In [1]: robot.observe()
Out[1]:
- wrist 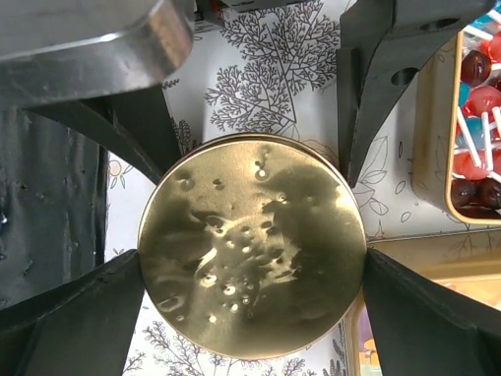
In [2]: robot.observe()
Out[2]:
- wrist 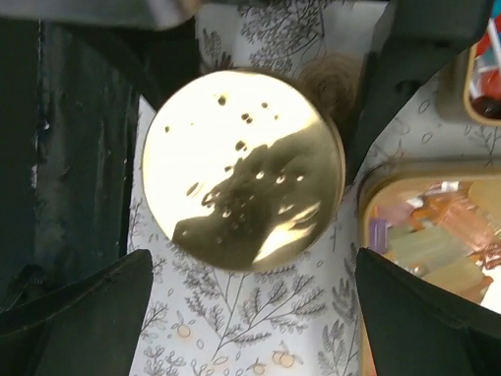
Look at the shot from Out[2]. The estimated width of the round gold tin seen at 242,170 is 79 mm.
